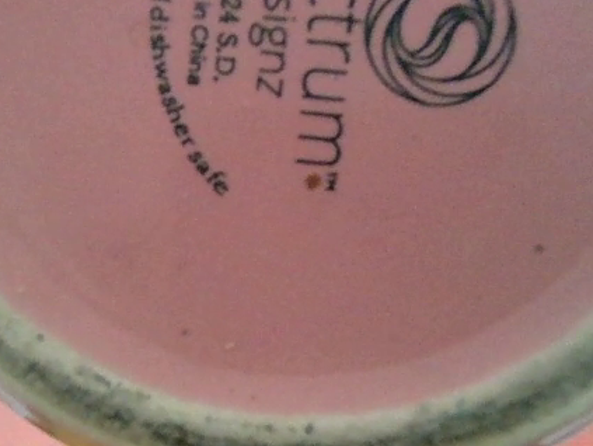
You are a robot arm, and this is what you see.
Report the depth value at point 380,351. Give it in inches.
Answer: Somewhere near 2.2 in.
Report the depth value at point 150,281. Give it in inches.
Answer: Somewhere near 2.2 in.
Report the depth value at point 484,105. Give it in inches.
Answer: Somewhere near 2.3 in.
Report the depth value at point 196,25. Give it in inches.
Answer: Somewhere near 2.2 in.
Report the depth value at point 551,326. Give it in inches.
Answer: Somewhere near 2.2 in.
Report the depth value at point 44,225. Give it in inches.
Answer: Somewhere near 2.2 in.
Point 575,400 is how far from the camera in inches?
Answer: The depth is 2.2 in.
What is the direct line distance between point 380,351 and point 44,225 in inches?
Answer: Roughly 1.5 in.
